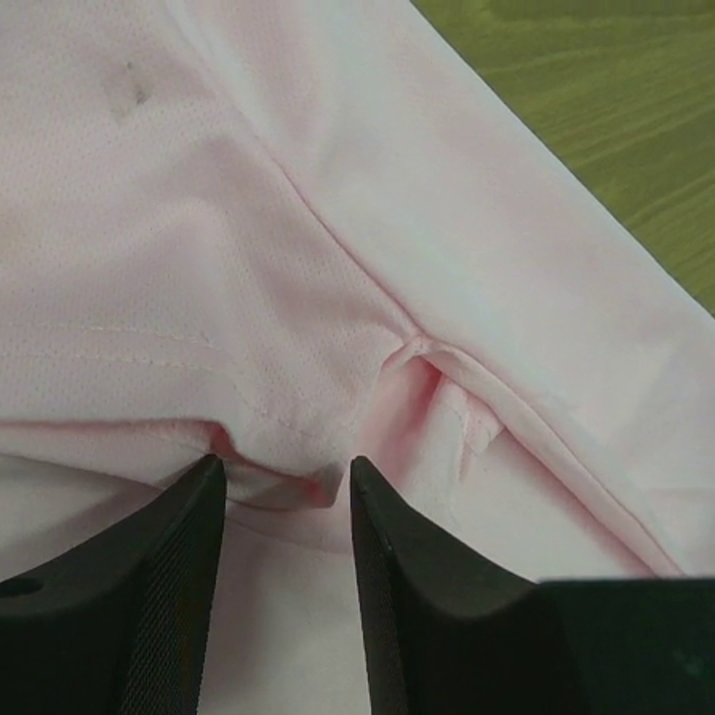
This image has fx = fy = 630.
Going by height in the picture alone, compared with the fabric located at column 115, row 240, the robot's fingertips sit lower.
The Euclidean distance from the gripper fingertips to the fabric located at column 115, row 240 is 65 millimetres.
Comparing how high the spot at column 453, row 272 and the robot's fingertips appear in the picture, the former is higher.
